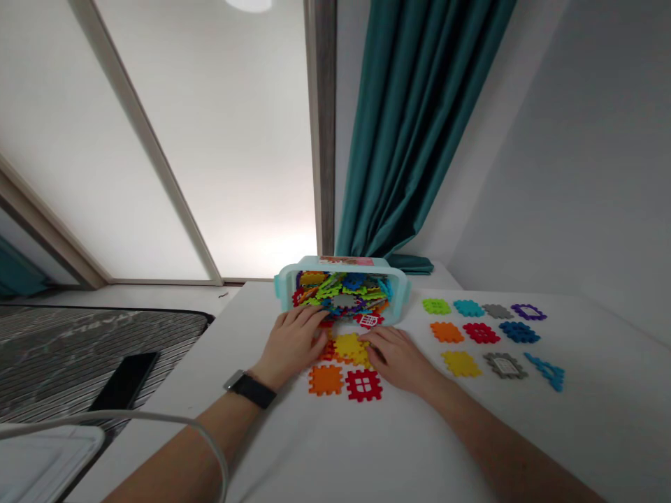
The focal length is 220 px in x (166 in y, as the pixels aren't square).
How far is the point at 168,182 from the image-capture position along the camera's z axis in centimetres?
110.2

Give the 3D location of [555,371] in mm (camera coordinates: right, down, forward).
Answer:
(377, 273, 368)

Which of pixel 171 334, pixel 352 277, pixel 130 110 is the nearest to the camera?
pixel 352 277

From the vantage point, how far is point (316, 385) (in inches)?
13.62

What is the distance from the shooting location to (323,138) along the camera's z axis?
85.4cm

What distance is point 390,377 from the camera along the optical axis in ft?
1.12

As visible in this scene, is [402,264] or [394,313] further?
[402,264]

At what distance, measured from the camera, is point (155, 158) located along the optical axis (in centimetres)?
100.2

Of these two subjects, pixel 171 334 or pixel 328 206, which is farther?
pixel 328 206

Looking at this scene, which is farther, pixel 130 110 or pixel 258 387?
pixel 130 110

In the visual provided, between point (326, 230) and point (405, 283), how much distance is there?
801 mm

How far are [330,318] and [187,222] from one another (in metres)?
1.26

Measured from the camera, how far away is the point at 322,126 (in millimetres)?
831

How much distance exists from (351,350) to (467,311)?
29.7 centimetres

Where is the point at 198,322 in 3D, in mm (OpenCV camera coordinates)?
(-428, 297, 694)

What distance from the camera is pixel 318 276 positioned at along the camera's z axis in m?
0.50

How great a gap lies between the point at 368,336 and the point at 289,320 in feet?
0.47

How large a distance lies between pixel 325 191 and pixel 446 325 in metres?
0.85

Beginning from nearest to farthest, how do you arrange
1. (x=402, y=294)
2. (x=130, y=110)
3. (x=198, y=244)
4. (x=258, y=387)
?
(x=258, y=387) → (x=402, y=294) → (x=130, y=110) → (x=198, y=244)

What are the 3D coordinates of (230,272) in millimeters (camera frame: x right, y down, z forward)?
(-775, 211, 1633)

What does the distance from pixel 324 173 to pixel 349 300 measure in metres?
0.77

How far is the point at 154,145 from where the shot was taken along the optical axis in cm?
96.2

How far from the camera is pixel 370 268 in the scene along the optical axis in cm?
42.0
